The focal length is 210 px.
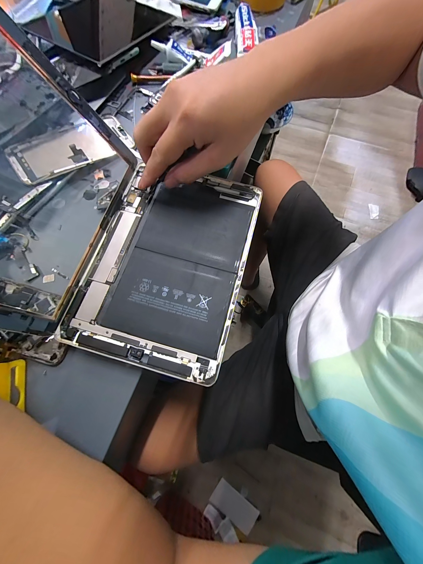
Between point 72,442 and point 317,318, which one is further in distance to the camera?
point 317,318

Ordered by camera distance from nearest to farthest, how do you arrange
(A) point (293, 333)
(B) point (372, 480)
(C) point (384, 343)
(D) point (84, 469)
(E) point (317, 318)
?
(B) point (372, 480), (D) point (84, 469), (C) point (384, 343), (E) point (317, 318), (A) point (293, 333)

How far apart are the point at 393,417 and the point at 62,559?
0.874ft

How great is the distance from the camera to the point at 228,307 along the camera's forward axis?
0.742 feet

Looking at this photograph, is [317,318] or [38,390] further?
[317,318]

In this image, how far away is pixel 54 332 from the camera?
21.0 centimetres

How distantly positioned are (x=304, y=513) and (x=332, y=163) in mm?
1600

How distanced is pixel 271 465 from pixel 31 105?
1.17 m

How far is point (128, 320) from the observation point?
0.22m

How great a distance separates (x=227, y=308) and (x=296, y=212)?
1.426ft

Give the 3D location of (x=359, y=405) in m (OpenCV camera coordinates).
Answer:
(0.145, 0.121, 0.207)

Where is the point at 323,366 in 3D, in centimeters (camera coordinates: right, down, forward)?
(13.7, 10.3, 25.9)

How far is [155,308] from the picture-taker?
22.5 cm

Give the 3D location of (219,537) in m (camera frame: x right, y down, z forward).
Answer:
(0.026, 0.838, 0.694)

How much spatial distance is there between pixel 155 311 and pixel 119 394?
9.1 cm

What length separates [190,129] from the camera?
0.19 metres

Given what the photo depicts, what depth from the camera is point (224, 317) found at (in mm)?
223

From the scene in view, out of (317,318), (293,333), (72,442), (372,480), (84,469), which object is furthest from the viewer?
(293,333)

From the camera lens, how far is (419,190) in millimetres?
419

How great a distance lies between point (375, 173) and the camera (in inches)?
46.62

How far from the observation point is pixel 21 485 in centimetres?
13.6

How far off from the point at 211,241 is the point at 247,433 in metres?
0.35
